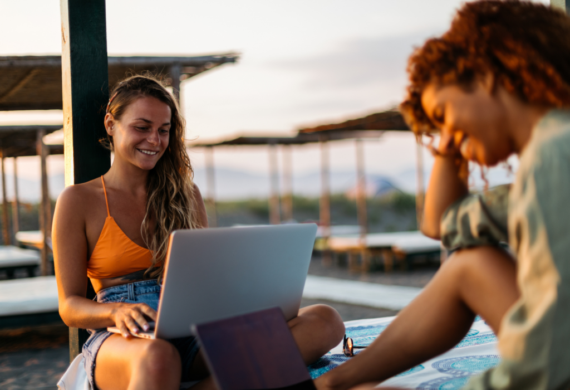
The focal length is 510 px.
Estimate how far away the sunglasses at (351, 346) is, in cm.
221.1
